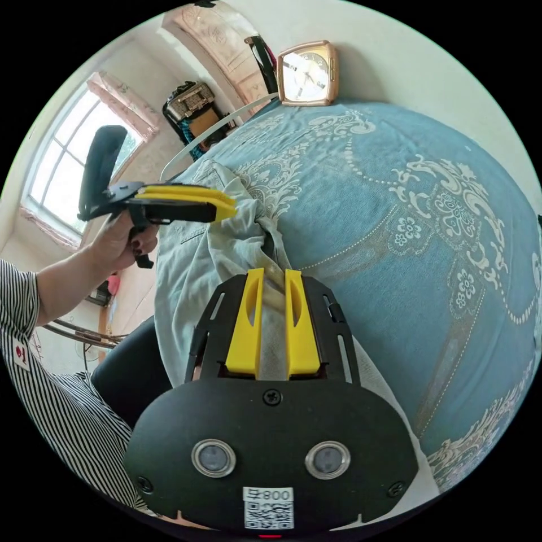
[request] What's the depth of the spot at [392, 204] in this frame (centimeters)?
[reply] 20.1 centimeters
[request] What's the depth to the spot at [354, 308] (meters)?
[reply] 0.179 meters
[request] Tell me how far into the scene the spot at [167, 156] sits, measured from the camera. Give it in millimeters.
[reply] 1824 millimeters
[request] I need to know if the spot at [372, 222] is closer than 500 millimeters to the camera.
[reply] Yes
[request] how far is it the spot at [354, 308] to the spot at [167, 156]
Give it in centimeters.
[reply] 318.7 centimeters
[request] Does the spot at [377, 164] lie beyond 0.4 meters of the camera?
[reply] No
